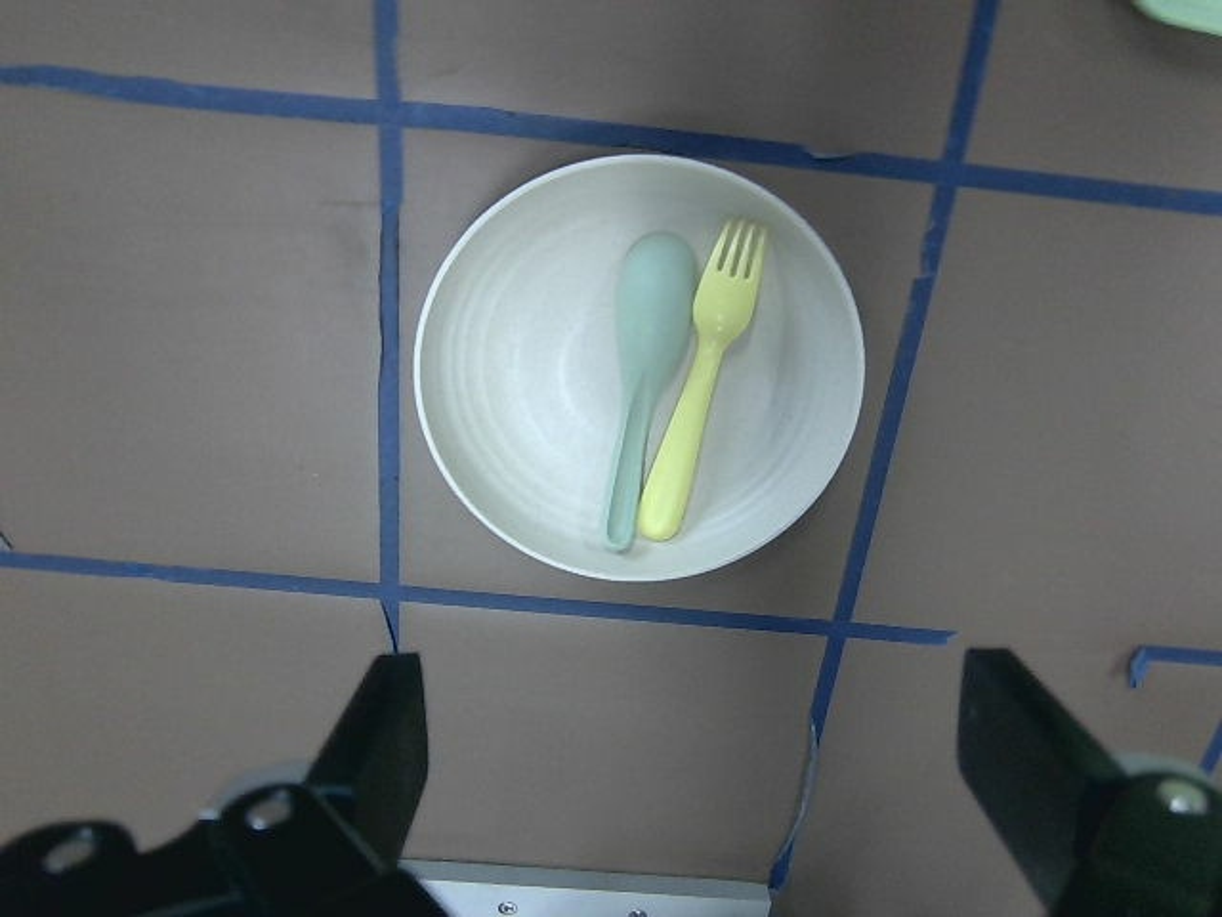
Question: Grasp planning: width of the speckled off-white round plate at pixel (x=516, y=335)?
Answer: Somewhere near 19.7 centimetres.

Question: What is the true 3D distance from the speckled off-white round plate at pixel (x=516, y=335) to the yellow fork at pixel (x=728, y=291)?
Answer: ~9.8 centimetres

Question: For this image, determine the depth of the speckled off-white round plate at pixel (x=516, y=335).
Answer: 40.9 centimetres.

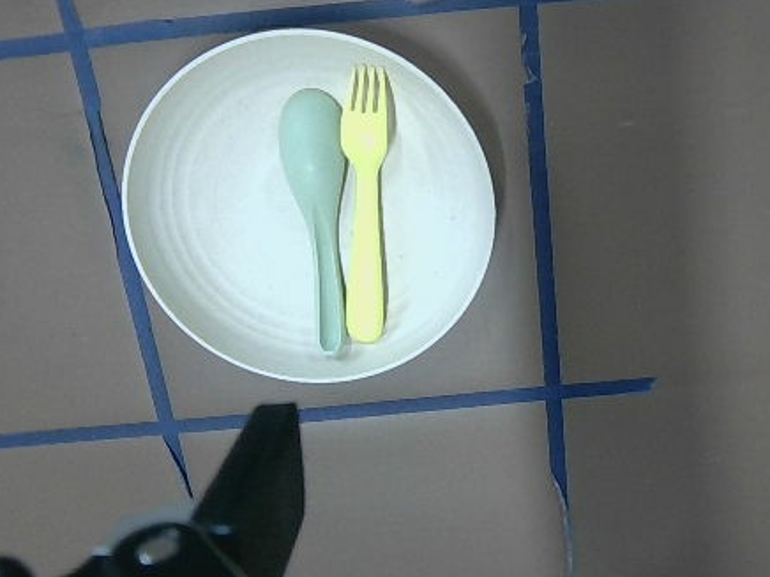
Question: What is the true 3D distance from the yellow fork at pixel (x=364, y=117) to the speckled off-white round plate at pixel (x=212, y=216)?
Answer: ~10.8 centimetres

Question: For this image, determine the depth of the yellow fork at pixel (x=364, y=117).
Answer: 43.1 centimetres.

